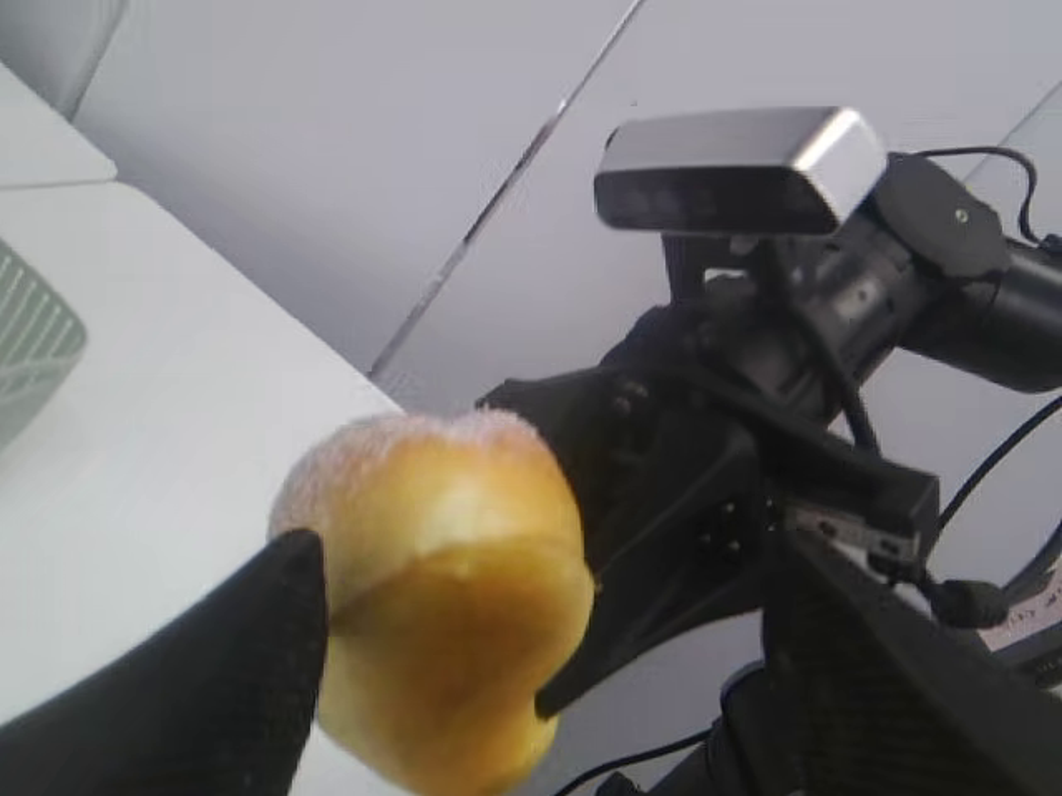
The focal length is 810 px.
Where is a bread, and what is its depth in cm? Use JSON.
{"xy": [440, 599], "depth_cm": 11.2}
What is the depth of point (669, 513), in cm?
17.4
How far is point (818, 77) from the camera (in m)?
0.777
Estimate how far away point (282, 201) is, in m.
0.915
